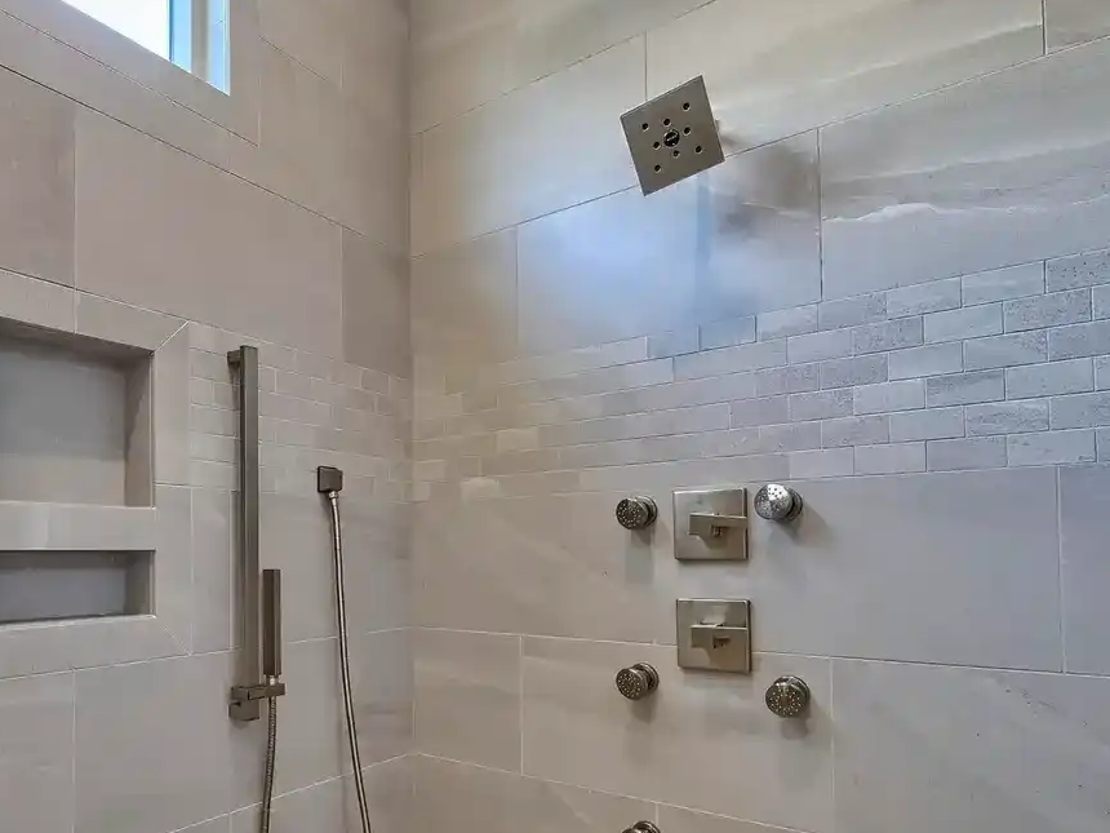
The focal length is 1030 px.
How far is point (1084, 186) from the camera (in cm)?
144.1
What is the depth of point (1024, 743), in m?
1.46
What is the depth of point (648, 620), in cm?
180.8
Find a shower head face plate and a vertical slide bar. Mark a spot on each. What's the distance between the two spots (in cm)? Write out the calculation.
Shower head face plate: pixel (673, 137), depth ≈ 171.4 cm
Vertical slide bar: pixel (251, 532), depth ≈ 176.9 cm
Gap across the image ≈ 96.9 cm
Depth gap = 176.9 - 171.4 = 5.5 cm
Straight-line distance = √(gap across the image² + depth gap²) = √(96.9² + 5.5²) = 97.1 cm
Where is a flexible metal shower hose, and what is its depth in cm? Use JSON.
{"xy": [355, 770], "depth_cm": 195.2}
